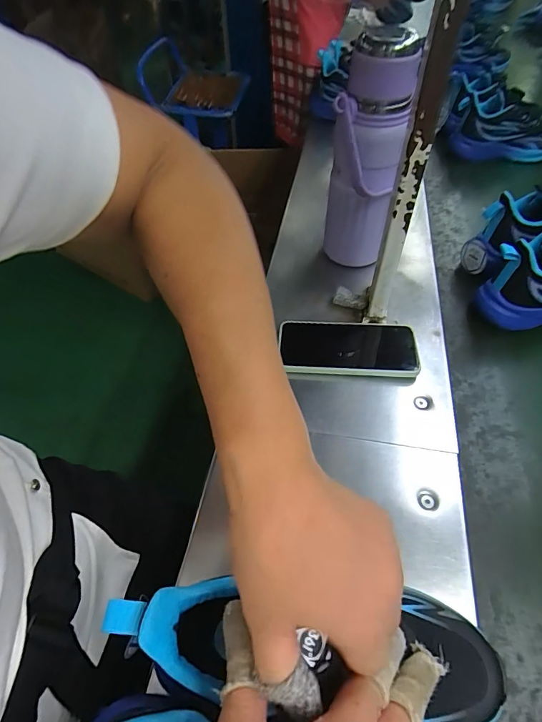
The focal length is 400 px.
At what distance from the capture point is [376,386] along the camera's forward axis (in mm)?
459

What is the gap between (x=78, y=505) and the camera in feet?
1.186

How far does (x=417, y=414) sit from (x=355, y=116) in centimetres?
33.4

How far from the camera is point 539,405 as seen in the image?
1.479 ft

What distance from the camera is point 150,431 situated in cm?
153.4

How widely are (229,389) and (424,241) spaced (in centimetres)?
54.5

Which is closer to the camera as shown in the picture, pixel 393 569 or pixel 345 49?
pixel 393 569

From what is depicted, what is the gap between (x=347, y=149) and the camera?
1.555 feet

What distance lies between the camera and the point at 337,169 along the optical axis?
1.693ft

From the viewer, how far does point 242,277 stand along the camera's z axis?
211 mm

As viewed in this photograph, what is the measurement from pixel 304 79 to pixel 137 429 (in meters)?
1.322

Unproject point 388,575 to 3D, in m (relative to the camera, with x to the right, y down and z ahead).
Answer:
(0.053, 0.096, 0.180)

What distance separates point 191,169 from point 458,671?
0.346m

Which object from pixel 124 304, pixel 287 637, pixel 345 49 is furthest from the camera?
pixel 124 304

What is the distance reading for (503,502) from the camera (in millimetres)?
385

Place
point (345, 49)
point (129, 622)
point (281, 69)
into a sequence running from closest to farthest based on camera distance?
point (129, 622) < point (345, 49) < point (281, 69)

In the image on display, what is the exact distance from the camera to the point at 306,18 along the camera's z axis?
1114 millimetres

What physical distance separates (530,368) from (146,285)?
1290 millimetres

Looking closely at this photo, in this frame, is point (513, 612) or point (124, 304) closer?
point (513, 612)

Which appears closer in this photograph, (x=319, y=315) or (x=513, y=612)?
(x=513, y=612)

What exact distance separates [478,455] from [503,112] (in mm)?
711

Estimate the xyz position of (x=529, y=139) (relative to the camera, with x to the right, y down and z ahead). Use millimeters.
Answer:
(505, -433, 782)

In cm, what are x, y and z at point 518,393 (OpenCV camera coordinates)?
(28.6, 3.8, 46.3)
